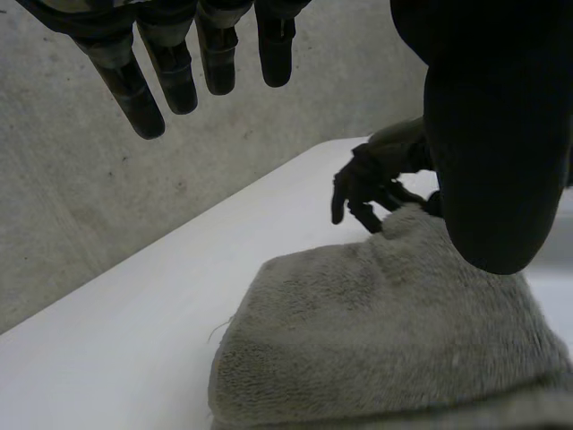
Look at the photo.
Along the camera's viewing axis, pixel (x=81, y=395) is 13.5 inches out.
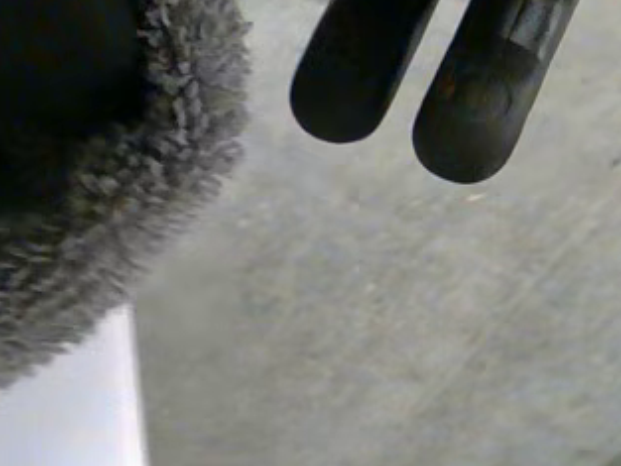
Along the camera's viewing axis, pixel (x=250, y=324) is 29.2 inches out.
